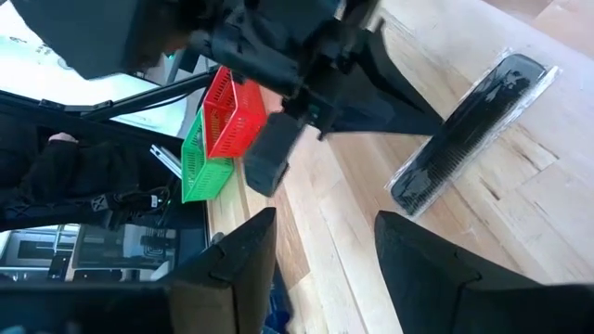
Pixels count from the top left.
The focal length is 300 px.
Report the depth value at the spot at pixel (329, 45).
17.6 cm or so.
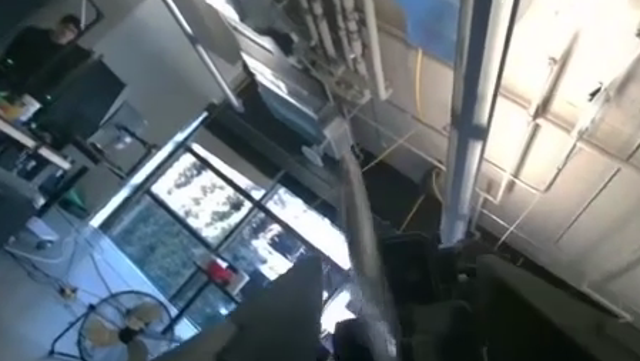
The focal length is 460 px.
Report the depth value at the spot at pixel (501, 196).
399.7 cm or so.
